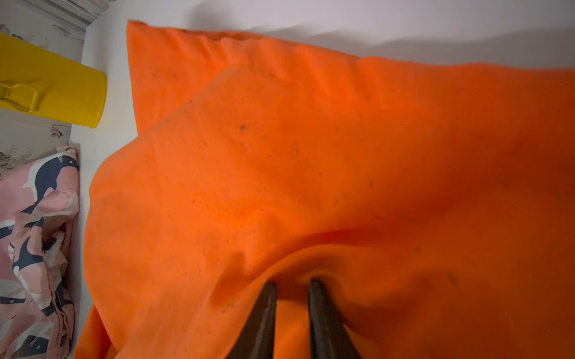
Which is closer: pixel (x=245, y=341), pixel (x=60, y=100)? Pixel (x=245, y=341)
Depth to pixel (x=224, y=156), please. 4.4in
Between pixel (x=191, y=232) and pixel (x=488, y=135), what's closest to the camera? Pixel (x=488, y=135)
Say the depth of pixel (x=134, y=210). 6.5in
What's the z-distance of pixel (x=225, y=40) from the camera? 5.2in
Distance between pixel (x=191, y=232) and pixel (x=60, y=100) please 12.7in
